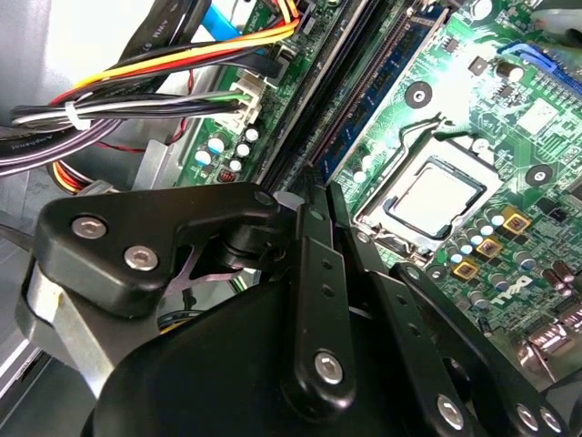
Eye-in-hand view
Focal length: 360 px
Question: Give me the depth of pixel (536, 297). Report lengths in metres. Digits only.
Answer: 0.217

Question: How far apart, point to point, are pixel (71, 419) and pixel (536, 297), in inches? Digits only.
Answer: 10.9

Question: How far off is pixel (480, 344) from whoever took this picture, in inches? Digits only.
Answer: 3.9

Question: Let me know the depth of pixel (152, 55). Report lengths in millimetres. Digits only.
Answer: 111

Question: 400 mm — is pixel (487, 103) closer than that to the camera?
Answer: yes

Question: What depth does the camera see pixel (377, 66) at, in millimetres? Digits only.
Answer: 153

